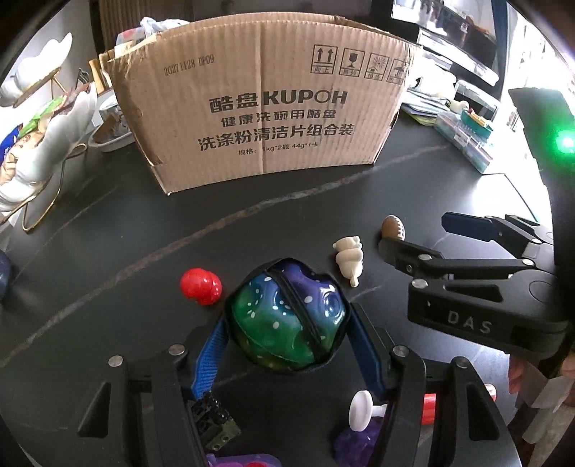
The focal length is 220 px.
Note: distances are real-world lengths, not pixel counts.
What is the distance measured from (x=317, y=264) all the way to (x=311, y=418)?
112 mm

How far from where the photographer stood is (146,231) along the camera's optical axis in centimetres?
17.7

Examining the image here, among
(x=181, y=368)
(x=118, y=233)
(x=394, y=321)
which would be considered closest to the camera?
(x=181, y=368)

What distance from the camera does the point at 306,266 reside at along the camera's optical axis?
0.108 meters

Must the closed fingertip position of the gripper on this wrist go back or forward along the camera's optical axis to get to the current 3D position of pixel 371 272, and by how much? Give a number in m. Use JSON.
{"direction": "forward", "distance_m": 0.034}

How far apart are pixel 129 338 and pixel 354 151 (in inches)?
10.41

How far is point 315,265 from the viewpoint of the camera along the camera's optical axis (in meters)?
0.167

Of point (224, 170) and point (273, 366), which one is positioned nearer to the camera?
point (273, 366)

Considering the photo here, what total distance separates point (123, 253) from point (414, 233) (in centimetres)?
27.4

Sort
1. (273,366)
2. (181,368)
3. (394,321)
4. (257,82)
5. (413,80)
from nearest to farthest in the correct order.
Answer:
(181,368), (273,366), (257,82), (394,321), (413,80)

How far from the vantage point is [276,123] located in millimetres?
157

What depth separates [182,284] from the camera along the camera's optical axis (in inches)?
4.81

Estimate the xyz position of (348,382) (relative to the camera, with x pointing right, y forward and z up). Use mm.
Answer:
(40, 124, -88)

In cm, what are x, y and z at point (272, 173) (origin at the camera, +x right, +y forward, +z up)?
(-1.6, 21.5, 7.7)

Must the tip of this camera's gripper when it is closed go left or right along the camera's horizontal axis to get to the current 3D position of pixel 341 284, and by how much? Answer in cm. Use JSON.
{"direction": "right", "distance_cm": 3.9}

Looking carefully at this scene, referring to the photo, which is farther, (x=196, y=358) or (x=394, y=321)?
(x=394, y=321)

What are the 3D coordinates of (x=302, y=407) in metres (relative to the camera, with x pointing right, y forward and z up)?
(0.009, 0.116, -0.101)

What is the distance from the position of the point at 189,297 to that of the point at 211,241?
62mm

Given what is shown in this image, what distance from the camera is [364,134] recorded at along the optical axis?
18.2 cm

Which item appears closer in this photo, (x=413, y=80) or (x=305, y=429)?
(x=305, y=429)

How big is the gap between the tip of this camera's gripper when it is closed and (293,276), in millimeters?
38

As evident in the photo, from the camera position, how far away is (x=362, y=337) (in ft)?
0.287

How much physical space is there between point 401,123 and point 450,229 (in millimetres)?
247

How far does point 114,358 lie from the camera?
0.201 ft

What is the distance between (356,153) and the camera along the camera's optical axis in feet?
0.675

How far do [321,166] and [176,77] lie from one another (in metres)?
0.165

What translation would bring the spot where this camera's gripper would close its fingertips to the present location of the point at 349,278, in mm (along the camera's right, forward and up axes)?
(44, 24, 14)
